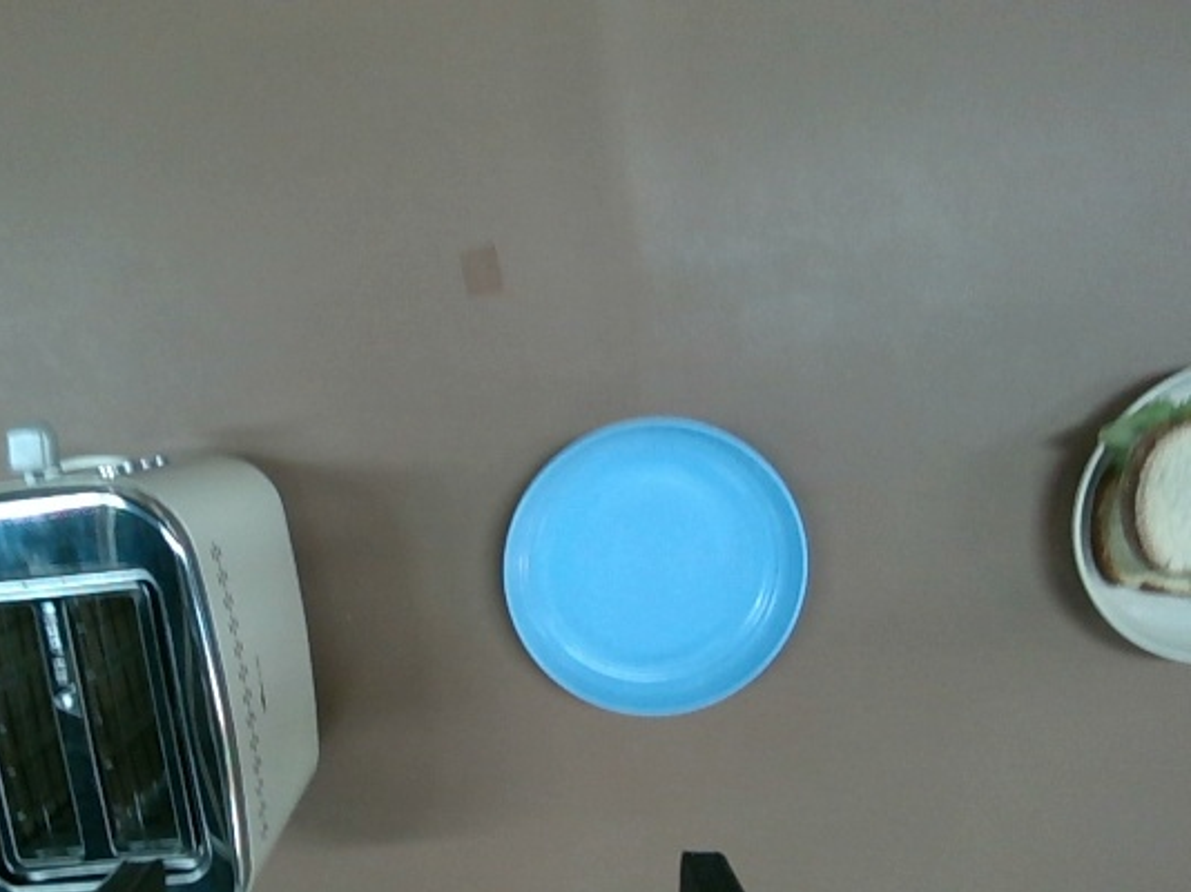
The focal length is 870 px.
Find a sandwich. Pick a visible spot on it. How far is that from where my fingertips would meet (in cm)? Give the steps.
Where the fingertips would meet: at (430, 871), depth ≈ 16.4 cm
Sandwich: at (1143, 491), depth ≈ 53.8 cm
Ahead = object depth - fingertip depth = 53.8 - 16.4 = 37.4 cm
Right of the fingertips ≈ 42.4 cm
Down from the fingertips ≈ -9.6 cm
Distance = sqrt(ahead^2 + right^2 + down^2) = sqrt(37.4^2 + 42.4^2 + (-9.6)^2) = 57.3 cm
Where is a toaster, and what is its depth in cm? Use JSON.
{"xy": [108, 607], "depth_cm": 44.1}
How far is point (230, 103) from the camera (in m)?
0.55
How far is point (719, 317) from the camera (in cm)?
56.0
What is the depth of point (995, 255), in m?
0.55
